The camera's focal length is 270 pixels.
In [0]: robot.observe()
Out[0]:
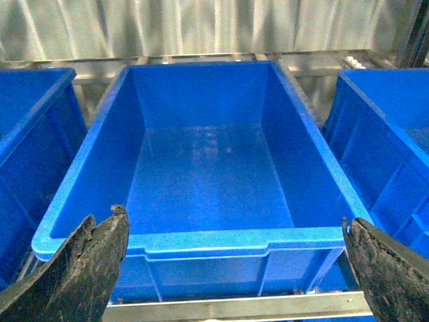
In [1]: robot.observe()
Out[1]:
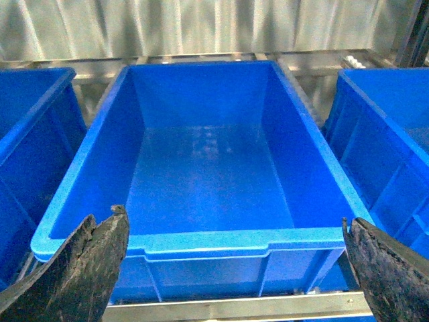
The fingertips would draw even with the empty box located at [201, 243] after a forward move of 11 centimeters.
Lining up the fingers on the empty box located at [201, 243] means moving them 2 centimeters to the left and 13 centimeters down.
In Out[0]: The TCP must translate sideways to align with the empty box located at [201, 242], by 2 centimeters to the left.
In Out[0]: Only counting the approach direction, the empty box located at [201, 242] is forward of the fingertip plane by 11 centimeters.
